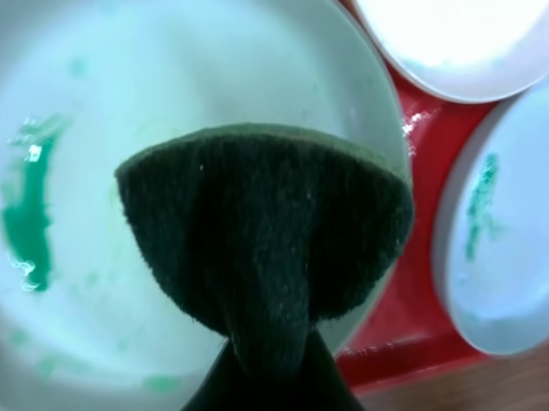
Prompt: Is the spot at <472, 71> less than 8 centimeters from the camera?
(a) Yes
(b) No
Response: (b)

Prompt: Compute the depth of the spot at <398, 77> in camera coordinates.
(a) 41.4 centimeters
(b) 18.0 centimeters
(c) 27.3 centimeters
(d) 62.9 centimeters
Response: (b)

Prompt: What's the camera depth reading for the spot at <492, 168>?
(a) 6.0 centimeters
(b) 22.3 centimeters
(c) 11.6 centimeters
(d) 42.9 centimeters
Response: (b)

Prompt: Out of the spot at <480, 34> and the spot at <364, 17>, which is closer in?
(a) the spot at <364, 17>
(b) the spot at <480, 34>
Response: (a)

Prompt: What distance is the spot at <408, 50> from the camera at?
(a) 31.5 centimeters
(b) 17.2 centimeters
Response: (b)

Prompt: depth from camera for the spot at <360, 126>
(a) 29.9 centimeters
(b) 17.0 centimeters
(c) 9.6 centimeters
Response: (b)

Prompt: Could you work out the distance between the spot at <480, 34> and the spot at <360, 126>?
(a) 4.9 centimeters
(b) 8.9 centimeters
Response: (b)

